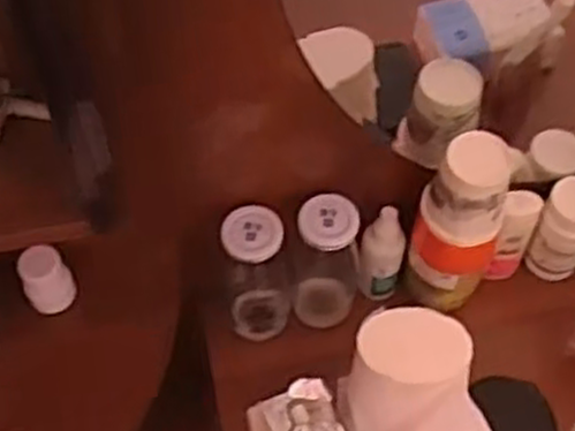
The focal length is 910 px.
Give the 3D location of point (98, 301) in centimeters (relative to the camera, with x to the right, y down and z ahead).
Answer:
(-15.9, 7.2, 76.8)

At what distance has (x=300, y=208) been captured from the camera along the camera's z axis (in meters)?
0.762

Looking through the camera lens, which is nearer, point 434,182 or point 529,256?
point 434,182

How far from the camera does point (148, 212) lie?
29.45 inches

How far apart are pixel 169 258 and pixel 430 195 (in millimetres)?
224

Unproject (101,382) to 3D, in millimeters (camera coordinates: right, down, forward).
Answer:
(-158, 141, 778)

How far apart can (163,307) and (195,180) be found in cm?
11.5

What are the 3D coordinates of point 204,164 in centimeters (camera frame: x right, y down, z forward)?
(-6.7, -4.2, 73.8)

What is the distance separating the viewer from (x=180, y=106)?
0.710 metres

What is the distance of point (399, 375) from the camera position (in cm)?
69.5

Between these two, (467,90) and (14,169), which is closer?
(14,169)

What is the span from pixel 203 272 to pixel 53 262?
0.130m

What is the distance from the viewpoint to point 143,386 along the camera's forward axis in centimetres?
78.3

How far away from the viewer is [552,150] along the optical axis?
83.1 centimetres

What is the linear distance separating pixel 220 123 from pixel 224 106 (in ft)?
0.059

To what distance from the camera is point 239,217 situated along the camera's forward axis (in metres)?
0.739

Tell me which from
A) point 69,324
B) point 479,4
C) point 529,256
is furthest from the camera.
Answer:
point 479,4

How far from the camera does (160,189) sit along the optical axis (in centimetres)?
74.2

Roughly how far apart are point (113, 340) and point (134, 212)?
0.115 metres

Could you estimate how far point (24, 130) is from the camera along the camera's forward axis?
0.595 meters

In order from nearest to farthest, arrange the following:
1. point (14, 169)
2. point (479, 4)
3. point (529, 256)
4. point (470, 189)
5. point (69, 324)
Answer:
point (14, 169) → point (470, 189) → point (69, 324) → point (529, 256) → point (479, 4)

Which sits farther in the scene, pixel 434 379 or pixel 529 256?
pixel 529 256

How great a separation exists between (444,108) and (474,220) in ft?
0.307
